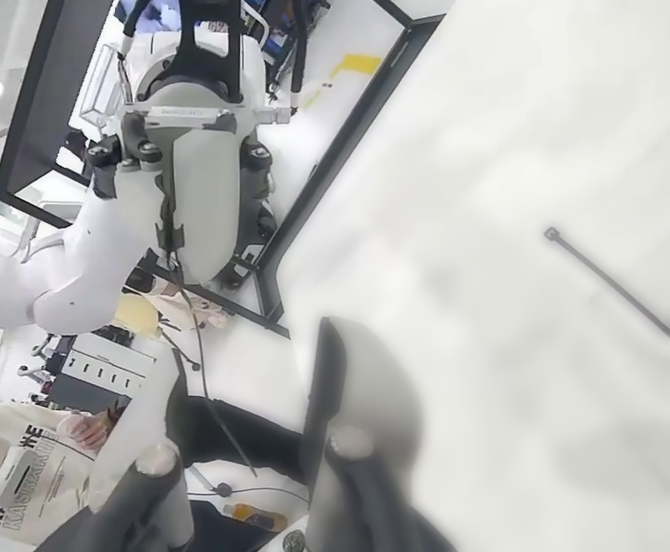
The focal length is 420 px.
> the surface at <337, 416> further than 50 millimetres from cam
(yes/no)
Yes.
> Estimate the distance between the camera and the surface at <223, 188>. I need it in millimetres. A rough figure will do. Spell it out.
One hundred sixty-five millimetres.
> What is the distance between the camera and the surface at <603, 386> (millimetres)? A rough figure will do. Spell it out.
One hundred ninety-five millimetres.
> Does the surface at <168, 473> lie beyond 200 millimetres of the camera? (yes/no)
No.
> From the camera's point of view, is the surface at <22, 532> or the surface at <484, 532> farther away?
The surface at <22, 532>.
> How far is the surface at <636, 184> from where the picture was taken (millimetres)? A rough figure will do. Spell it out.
Two hundred thirty-one millimetres.
